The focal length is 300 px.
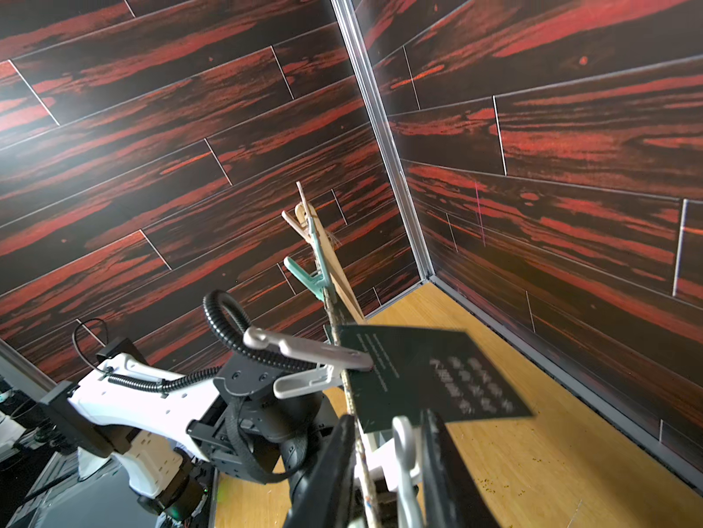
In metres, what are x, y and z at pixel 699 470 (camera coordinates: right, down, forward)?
(0.489, 0.270, 0.365)

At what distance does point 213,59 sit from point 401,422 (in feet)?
2.78

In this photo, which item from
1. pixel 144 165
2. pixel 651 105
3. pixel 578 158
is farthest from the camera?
pixel 144 165

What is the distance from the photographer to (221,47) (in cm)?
70.3

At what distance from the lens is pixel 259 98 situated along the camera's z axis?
755mm

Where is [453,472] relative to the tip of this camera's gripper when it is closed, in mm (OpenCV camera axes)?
(11, -8, -33)

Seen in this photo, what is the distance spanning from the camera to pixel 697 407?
0.33 m

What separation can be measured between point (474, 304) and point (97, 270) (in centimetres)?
97.1

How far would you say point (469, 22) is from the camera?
38.8cm

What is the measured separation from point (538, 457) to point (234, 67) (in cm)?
96.4

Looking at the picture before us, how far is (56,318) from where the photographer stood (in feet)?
2.60

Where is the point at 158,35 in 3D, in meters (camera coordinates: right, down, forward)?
(-0.405, -0.451, 0.671)

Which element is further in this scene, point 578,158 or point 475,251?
point 475,251

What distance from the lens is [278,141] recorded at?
79.6cm

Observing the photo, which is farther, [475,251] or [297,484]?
[475,251]

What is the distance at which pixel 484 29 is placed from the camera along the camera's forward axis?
371 millimetres

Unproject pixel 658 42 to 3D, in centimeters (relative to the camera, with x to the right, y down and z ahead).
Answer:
(25.5, -17.1, 21.7)

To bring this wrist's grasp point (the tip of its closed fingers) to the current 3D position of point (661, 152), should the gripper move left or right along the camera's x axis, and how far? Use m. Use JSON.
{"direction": "right", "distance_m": 0.281}

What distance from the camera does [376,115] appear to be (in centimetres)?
81.9

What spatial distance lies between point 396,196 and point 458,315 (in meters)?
0.39

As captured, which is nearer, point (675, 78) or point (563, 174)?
point (675, 78)

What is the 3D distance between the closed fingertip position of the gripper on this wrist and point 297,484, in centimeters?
19.7

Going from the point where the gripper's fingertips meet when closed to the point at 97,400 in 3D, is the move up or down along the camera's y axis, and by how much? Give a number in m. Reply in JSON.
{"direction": "down", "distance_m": 0.085}

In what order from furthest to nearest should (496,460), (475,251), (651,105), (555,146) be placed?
(475,251) → (496,460) → (555,146) → (651,105)

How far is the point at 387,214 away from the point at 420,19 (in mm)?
519

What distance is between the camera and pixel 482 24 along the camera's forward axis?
37.1 centimetres

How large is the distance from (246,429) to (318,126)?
2.398 ft
